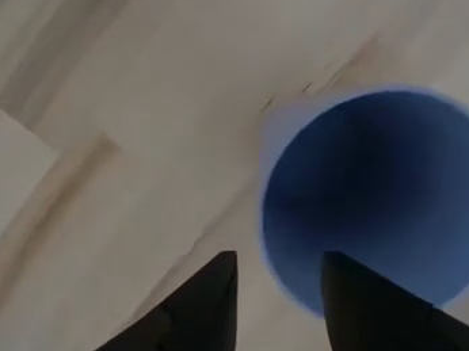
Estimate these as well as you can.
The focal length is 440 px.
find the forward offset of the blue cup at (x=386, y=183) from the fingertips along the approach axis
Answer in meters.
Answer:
0.110m or so.
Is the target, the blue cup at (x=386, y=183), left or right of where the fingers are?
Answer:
Going by the photo, right.
